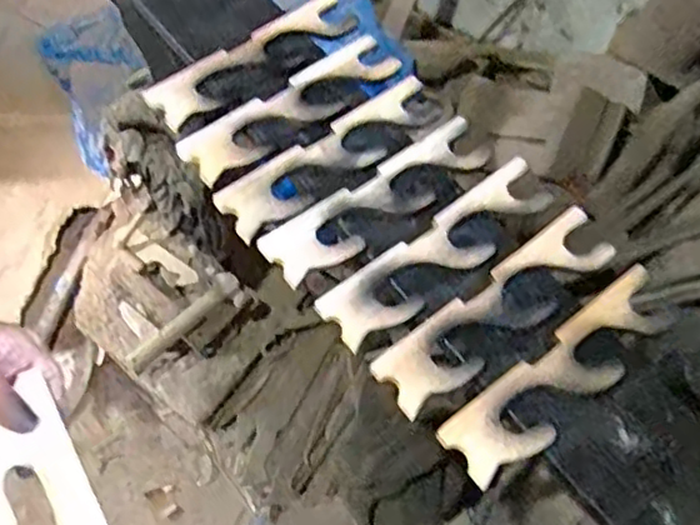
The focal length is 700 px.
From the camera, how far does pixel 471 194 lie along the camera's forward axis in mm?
813

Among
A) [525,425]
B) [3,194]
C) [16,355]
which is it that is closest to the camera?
[16,355]

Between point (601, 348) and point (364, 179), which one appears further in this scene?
point (364, 179)

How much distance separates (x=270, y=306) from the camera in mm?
1458

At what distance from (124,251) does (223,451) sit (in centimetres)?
45.6

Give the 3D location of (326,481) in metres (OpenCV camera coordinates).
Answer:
(-0.045, 0.423, 1.356)

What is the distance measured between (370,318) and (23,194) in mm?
1215

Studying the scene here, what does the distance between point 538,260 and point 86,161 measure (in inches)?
48.66

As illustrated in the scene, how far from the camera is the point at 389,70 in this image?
0.90 metres

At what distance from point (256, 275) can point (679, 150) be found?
2.778 feet

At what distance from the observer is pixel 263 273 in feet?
4.77

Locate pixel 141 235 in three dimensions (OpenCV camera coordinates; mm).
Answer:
(-427, -55, 1426)

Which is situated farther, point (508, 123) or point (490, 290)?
point (508, 123)

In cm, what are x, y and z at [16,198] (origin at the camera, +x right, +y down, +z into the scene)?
(-78.0, -15.1, 161.6)

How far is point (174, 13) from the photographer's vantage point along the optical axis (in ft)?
3.61

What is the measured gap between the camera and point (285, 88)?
857mm

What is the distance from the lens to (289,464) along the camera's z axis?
4.498ft

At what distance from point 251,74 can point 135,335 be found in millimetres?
741

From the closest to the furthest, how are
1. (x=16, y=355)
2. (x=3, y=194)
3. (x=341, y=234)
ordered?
(x=16, y=355), (x=341, y=234), (x=3, y=194)

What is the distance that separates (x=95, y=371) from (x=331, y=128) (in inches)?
34.41

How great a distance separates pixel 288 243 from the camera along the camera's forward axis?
2.479 ft

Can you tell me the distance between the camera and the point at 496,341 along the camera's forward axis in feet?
2.39

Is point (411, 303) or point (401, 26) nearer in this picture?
point (411, 303)
